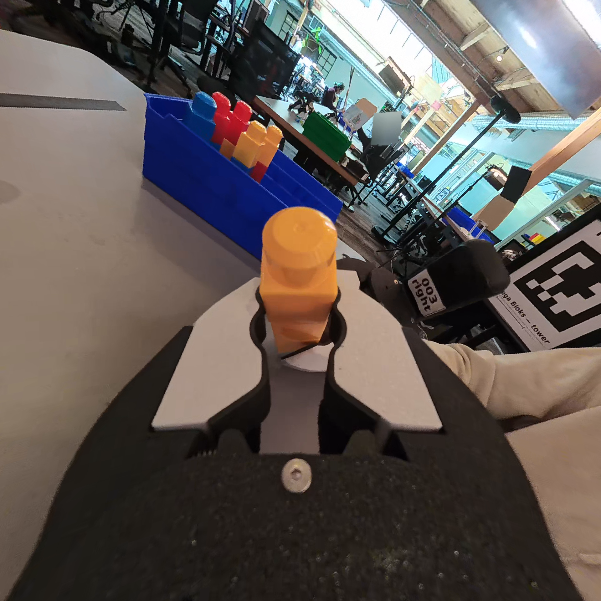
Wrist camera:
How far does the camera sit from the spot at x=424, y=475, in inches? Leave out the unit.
2
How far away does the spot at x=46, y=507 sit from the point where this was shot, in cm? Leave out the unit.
14
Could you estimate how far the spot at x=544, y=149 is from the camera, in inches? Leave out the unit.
167
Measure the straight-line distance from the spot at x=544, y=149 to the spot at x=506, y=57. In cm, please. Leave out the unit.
174
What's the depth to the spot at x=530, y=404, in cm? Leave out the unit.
41
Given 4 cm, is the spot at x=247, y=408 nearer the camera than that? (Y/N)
N
